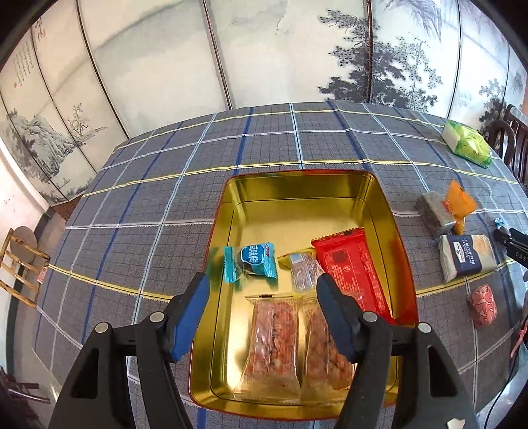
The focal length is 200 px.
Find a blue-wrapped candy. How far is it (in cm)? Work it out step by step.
Location: (249, 262)
Edge pixels: (224, 265), (274, 260)
Size in pixels = √((274 − 224)² + (265 − 260)²) = 50 px
Actual size ≈ 5.1 cm
Depth = focal length × actual size ÷ size in pixels = 200 × 5.1 ÷ 50 = 20.4 cm
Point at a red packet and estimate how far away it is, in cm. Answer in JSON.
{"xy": [351, 269], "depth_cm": 18.1}
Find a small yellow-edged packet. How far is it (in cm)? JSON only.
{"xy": [302, 269], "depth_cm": 17.9}
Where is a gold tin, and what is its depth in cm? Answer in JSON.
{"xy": [297, 188], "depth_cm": 24.5}
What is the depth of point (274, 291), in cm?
19.6
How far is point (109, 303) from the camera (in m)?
0.20
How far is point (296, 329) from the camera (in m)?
0.16
